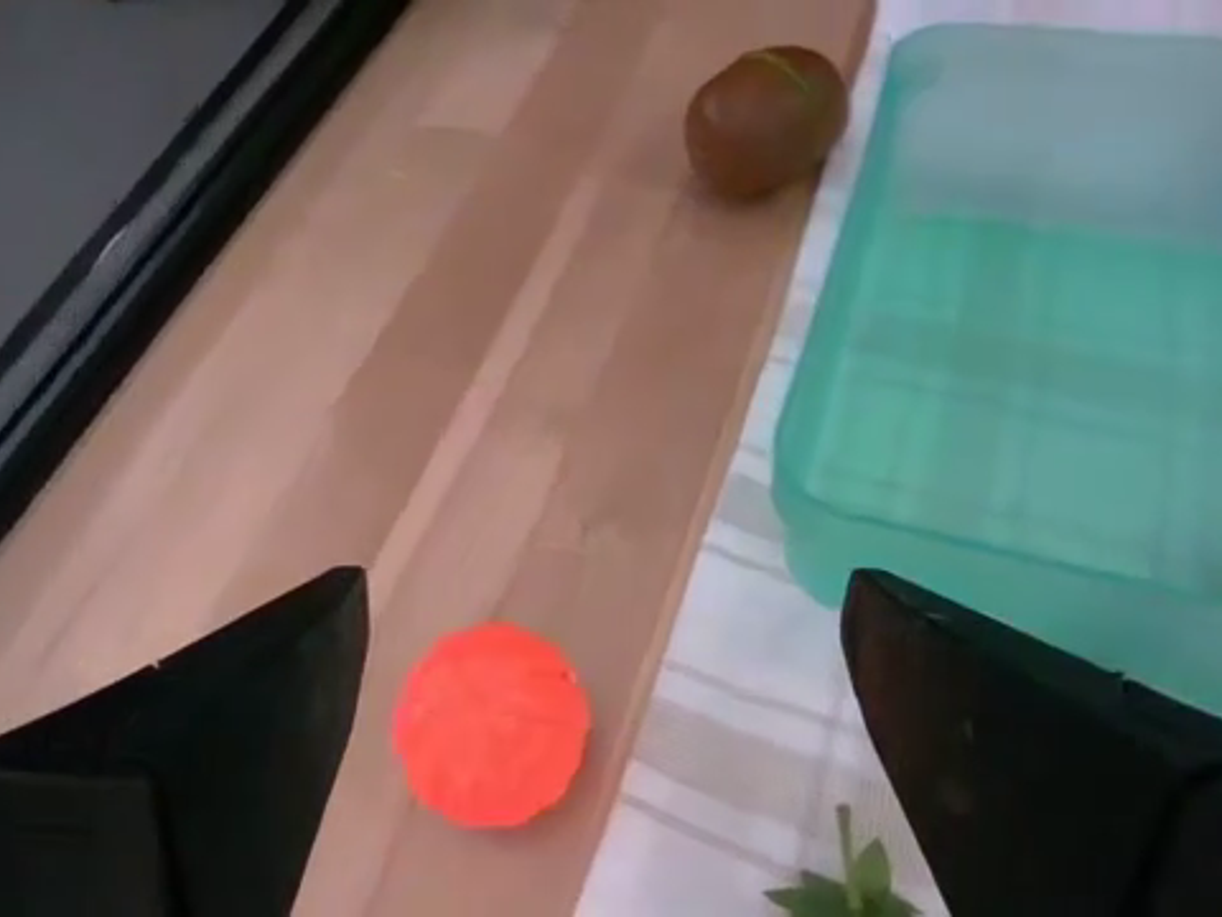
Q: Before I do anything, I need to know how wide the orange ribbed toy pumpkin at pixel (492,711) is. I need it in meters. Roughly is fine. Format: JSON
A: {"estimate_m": 0.05}
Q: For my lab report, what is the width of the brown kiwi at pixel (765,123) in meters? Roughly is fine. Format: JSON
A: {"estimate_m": 0.06}
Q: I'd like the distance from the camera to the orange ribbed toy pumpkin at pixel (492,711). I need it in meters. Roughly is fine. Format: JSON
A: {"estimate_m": 0.21}
